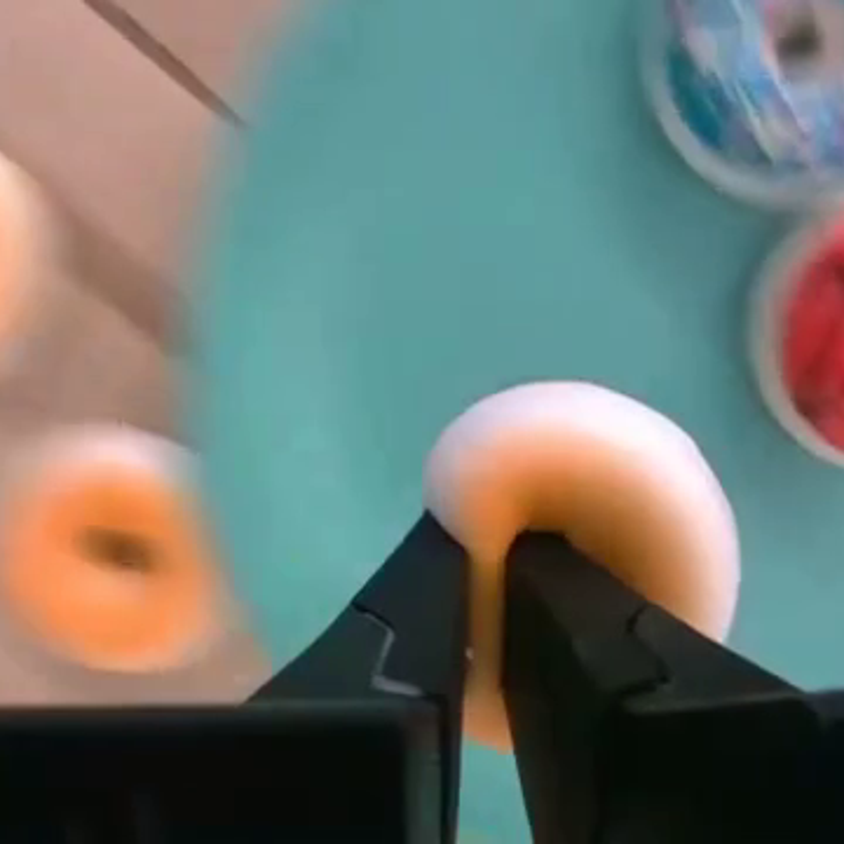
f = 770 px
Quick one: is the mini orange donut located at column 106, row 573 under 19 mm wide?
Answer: no
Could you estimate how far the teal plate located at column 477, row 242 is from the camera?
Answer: 15.1 cm
